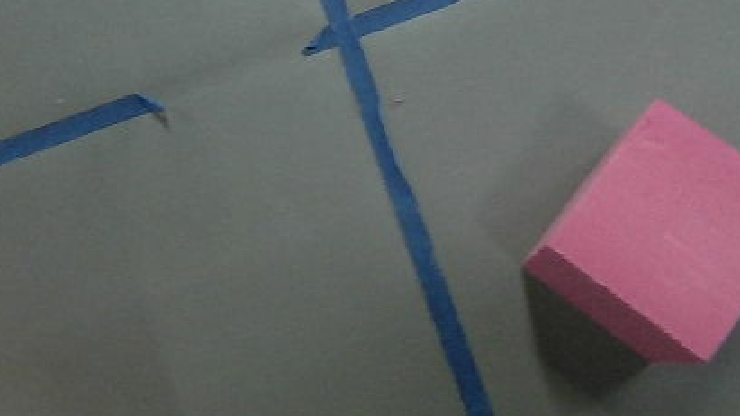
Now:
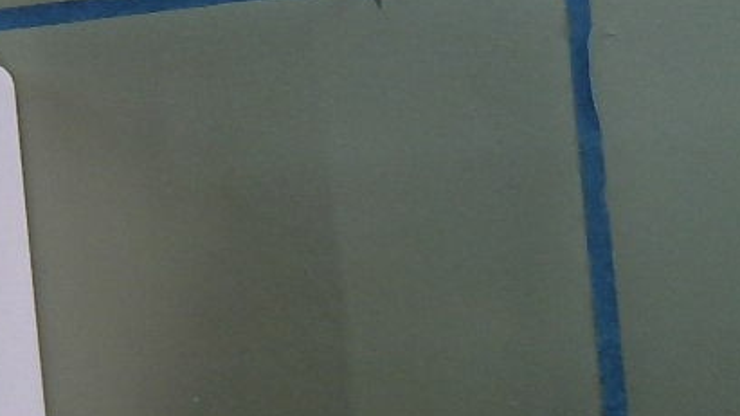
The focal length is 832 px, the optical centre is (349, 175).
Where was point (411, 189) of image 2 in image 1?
[238, 304]
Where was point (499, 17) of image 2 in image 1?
[288, 110]
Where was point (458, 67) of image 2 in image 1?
[258, 168]
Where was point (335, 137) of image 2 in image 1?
[148, 269]
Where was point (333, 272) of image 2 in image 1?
[174, 415]
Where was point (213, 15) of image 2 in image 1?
out of view
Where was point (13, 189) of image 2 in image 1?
out of view
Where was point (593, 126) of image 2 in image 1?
[405, 194]
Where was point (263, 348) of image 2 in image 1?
out of view
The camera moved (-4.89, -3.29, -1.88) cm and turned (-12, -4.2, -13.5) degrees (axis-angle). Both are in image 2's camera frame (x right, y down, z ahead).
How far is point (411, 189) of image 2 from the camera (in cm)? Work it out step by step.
Same point in image 1: (238, 304)
Lens distortion: small
Without the rotation = (238, 304) rotated by (12, 4.2, 13.5) degrees = (294, 108)
Parallax in x = 294 - 411 = -117 px
Pixels from centre = 294 - 349 = -55 px
Depth = (focal length * move right - pixels from centre * move ahead) / parallax = (832 * (-4.89) - (-55) * (-1.88)) / (-117) = (-4068.48 - 103.4) / (-117) = -4171.88 / (-117) = 35.7 cm
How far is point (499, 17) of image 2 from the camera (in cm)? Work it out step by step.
Same point in image 1: (288, 110)
Lens distortion: small
Without the rotation = (288, 110) rotated by (12, 4.2, 13.5) degrees = (386, -75)
Parallax in x = 386 - 499 = -113 px
Pixels from centre = 386 - 349 = 37 px
Depth = (focal length * move right - pixels from centre * move ahead) / parallax = (832 * (-4.89) - 37 * (-1.88)) / (-113) = (-4068.48 - (-69.56)) / (-113) = -3998.92 / (-113) = 35.4 cm
